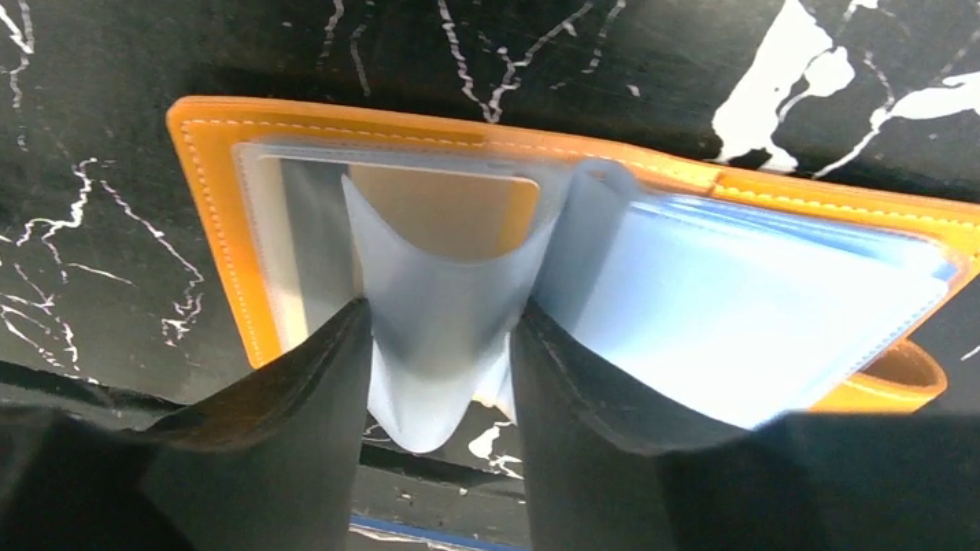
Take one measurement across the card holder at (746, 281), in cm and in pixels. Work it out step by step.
Real size: about 17.0 cm
Opposite edges: (217, 259), (909, 341)
Size in the image = sqrt((909 - 217)^2 + (341 - 259)^2) = 697 px
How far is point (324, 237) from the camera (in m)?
0.134
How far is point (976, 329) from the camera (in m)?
0.139
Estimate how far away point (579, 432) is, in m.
0.071
